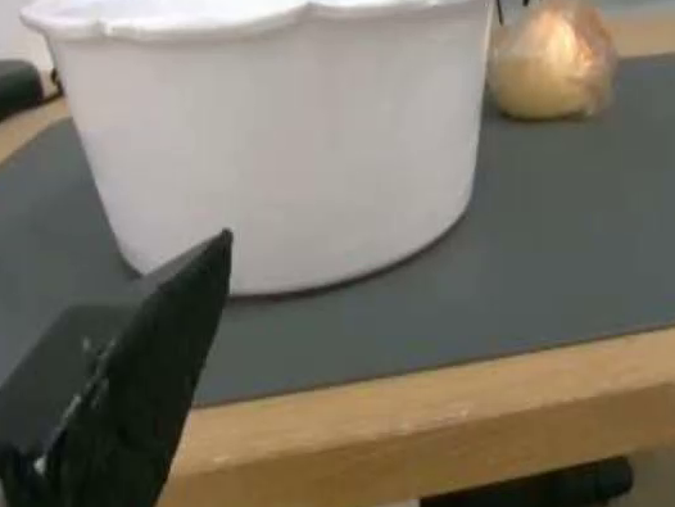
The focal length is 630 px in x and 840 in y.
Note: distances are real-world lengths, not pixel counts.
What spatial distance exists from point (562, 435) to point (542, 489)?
108.6cm

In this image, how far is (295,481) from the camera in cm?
22.5

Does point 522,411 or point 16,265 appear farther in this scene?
point 16,265

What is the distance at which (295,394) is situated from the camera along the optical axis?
0.789 ft

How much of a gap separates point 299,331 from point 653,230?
0.181m

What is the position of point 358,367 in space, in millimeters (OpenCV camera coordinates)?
(9, 34, 246)

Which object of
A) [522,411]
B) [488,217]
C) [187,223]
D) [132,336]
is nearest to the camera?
[132,336]

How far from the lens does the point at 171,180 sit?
26.6 centimetres

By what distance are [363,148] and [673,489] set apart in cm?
122.7

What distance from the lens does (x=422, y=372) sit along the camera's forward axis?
240mm

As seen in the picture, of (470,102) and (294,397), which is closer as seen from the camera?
(294,397)

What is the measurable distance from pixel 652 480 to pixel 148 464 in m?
1.362

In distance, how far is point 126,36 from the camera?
23.7cm

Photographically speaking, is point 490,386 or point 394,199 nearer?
point 490,386

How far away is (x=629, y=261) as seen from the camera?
0.278m

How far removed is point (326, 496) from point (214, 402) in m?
0.050

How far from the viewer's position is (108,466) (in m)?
0.094

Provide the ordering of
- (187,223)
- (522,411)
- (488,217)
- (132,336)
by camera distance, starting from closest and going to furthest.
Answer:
1. (132,336)
2. (522,411)
3. (187,223)
4. (488,217)

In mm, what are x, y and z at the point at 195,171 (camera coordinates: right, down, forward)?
(-55, -25, 261)

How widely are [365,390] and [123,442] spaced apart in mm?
148

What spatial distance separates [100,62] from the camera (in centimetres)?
25.3

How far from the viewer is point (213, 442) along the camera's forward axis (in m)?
0.229

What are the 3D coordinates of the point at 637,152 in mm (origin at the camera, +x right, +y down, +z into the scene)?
(196, -50, 383)
